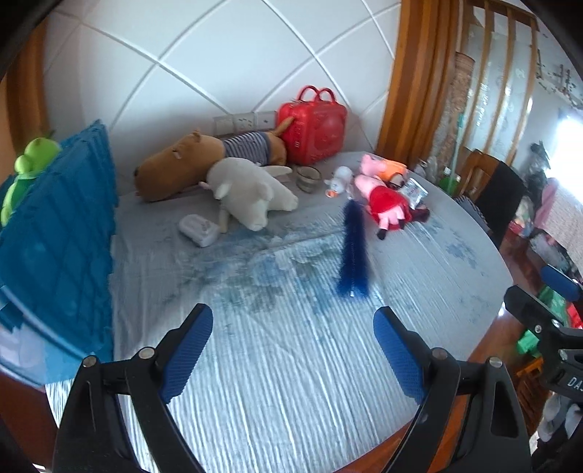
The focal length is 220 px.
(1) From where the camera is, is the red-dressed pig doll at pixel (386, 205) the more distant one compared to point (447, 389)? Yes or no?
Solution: yes
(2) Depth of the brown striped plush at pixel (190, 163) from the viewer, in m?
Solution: 0.553 m
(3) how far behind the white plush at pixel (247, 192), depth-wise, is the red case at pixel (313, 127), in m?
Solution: 0.162 m
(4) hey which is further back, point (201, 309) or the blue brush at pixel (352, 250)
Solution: the blue brush at pixel (352, 250)
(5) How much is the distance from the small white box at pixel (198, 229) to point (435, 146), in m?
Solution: 1.564 m
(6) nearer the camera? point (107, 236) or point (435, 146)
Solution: point (107, 236)
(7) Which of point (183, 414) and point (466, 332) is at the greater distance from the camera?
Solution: point (466, 332)
